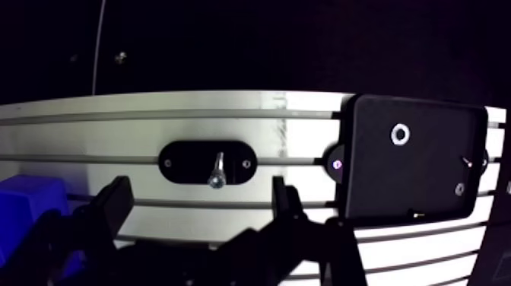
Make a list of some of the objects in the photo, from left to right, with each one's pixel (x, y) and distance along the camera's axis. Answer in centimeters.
blue plastic bin: [23, 199], 31.2 cm
silver metal bolt: [119, 58], 29.7 cm
black oval mount: [182, 162], 29.9 cm
silver metal bolt: [217, 179], 26.0 cm
black oval mount: [333, 160], 29.9 cm
metal washer: [395, 141], 29.8 cm
black tray: [407, 160], 30.4 cm
silver metal bolt: [459, 189], 31.3 cm

